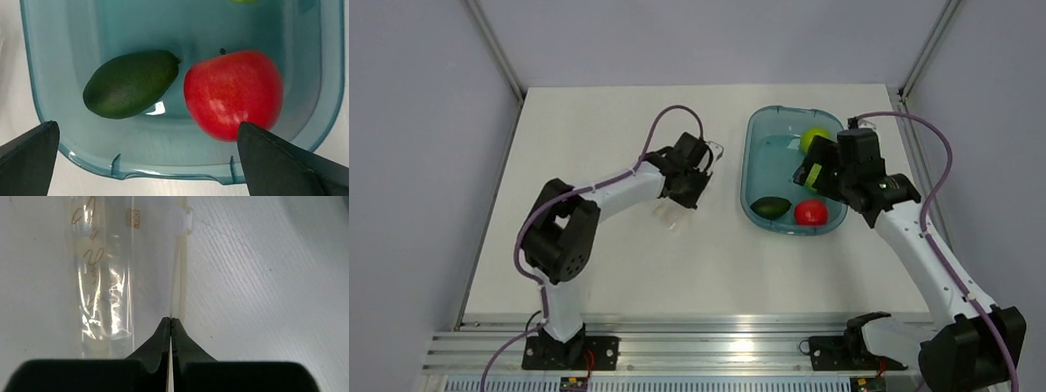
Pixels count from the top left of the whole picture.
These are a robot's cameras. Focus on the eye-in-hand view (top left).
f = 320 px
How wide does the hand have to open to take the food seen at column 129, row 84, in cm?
Close to 5.7 cm.
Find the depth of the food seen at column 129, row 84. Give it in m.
Maybe 0.286 m.
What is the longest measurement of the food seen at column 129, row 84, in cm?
close to 9.5 cm
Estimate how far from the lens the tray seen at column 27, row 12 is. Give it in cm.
Roughly 28.2 cm.
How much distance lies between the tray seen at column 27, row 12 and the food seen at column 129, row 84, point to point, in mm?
The distance is about 112 mm.
